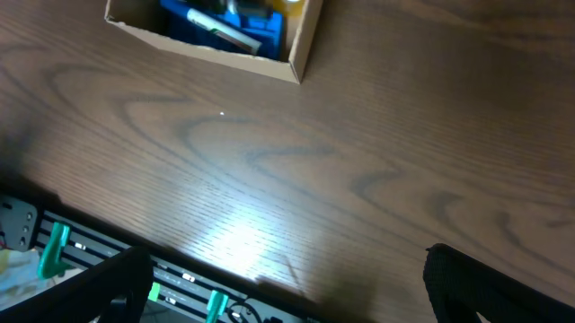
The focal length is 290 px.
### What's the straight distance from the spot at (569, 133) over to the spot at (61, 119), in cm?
63.7

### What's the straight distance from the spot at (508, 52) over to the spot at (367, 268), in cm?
30.3

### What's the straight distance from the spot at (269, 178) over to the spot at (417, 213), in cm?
18.6

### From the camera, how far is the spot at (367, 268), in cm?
36.6

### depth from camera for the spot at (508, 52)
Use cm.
33.0

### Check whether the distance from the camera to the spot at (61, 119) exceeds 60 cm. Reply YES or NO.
NO

